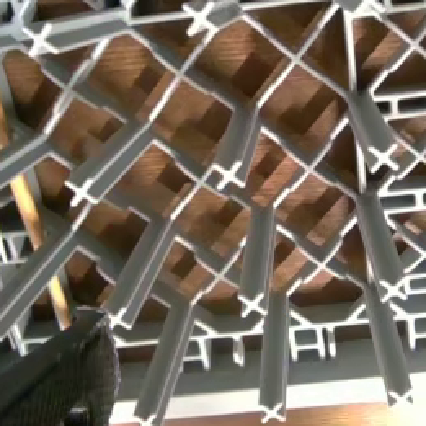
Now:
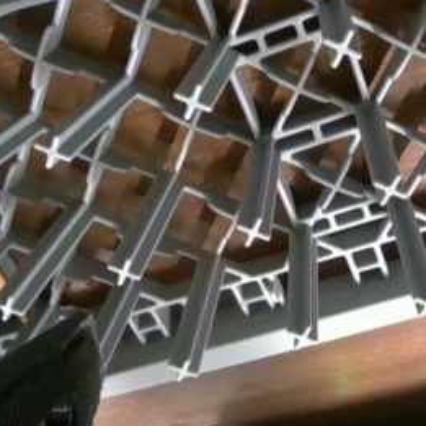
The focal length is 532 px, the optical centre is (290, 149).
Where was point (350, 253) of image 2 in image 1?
[412, 318]
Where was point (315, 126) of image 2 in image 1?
[419, 192]
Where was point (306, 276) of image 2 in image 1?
[392, 336]
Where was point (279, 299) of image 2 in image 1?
[331, 351]
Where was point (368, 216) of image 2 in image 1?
out of view
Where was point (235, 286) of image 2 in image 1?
[293, 330]
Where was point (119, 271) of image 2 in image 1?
[251, 303]
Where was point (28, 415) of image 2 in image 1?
on the gripper
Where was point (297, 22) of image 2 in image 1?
out of view
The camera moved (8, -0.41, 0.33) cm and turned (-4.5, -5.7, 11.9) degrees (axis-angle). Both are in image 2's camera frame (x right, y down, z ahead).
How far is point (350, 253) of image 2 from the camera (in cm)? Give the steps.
Match in image 1: (412, 318)
Lens distortion: small
With the camera's turn undone = (412, 318) rotated by (4.5, 5.7, -11.9) degrees = (495, 243)
Disparity in x = 495 - 350 = 145 px
Pixels from centre = 495 - 290 = 205 px
Depth = (focal length · move right - pixels from centre · move ahead) / disparity = (532 · 8 - 205 · 0.33) / 145 = (4256 - 67.65) / 145 = 4188.35 / 145 = 28.9 cm
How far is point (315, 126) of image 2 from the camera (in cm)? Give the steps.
Match in image 1: (419, 192)
Lens distortion: small
With the camera's turn undone = (419, 192) rotated by (4.5, 5.7, -11.9) degrees = (478, 117)
Disparity in x = 478 - 315 = 163 px
Pixels from centre = 478 - 290 = 188 px
Depth = (focal length · move right - pixels from centre · move ahead) / disparity = (532 · 8 - 188 · 0.33) / 163 = (4256 - 62.04) / 163 = 4193.96 / 163 = 25.7 cm
